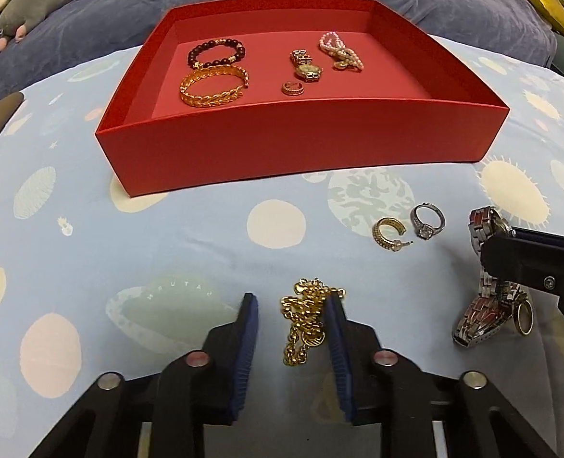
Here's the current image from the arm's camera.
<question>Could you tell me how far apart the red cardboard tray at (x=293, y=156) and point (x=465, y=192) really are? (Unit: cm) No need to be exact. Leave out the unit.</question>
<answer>11</answer>
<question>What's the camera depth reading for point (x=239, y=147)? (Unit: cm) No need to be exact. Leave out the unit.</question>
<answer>14</answer>
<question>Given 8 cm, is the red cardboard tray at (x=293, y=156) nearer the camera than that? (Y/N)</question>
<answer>N.</answer>
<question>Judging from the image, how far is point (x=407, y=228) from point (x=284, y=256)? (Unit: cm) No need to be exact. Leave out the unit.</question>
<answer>7</answer>
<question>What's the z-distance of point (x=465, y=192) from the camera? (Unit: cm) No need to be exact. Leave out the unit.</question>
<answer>16</answer>
